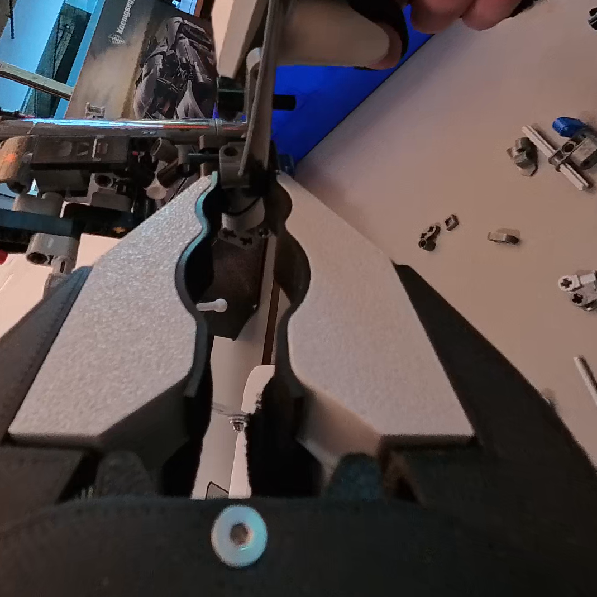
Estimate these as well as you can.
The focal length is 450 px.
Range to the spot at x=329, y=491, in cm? 6 cm
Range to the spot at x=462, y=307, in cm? 29 cm
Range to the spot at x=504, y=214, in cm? 27 cm
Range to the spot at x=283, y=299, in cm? 48 cm
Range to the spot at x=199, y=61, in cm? 54 cm
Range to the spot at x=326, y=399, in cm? 7 cm
